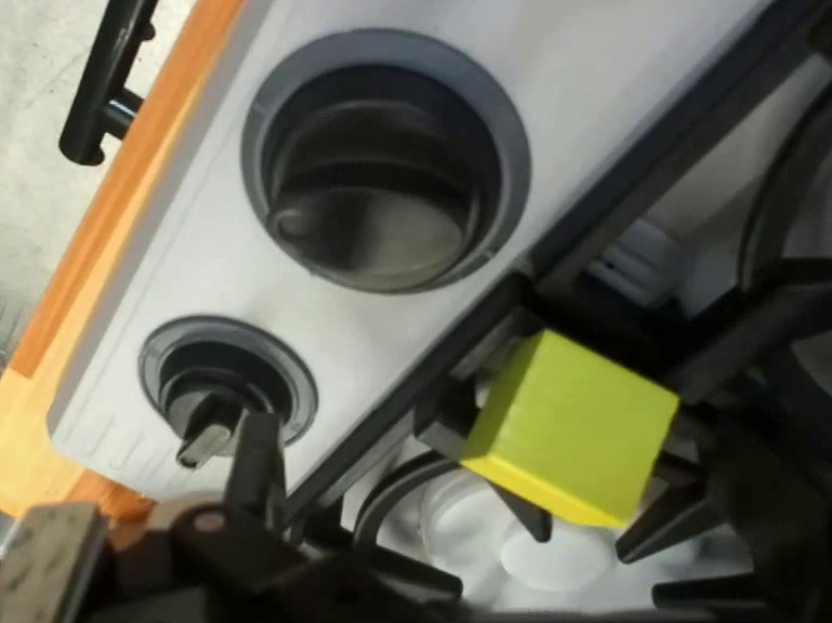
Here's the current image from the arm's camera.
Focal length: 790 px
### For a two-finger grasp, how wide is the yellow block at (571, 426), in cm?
Probably around 3.5 centimetres.

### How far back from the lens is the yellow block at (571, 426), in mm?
Its depth is about 151 millimetres.

